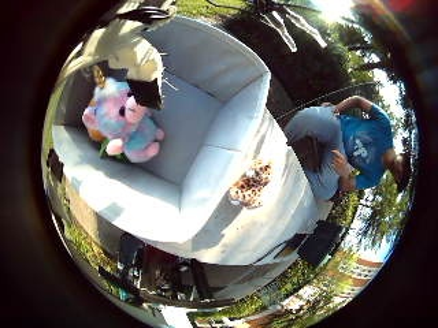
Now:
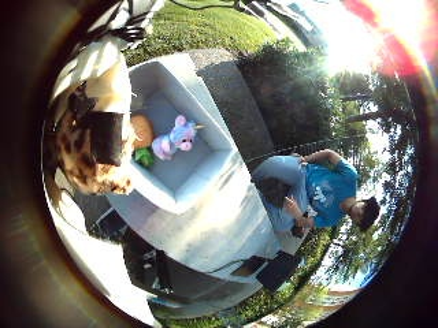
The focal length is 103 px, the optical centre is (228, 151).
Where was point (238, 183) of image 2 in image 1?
[274, 150]
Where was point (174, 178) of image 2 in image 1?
[176, 164]
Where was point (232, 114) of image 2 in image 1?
hidden
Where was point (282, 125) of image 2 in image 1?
[296, 78]
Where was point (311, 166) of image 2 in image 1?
[343, 117]
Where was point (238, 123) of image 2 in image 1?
hidden
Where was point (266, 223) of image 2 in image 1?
[308, 194]
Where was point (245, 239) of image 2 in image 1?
[288, 219]
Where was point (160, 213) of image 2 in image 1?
hidden
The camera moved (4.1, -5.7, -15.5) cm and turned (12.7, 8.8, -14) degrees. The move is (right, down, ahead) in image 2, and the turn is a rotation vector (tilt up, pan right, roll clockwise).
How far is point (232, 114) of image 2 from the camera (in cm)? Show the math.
Same point in image 1: hidden, so can't triangulate
Depth ~ 109.6 cm
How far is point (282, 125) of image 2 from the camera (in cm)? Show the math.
Same point in image 1: (296, 78)
Lens distortion: too large to triangulate
Depth ~ 130.2 cm
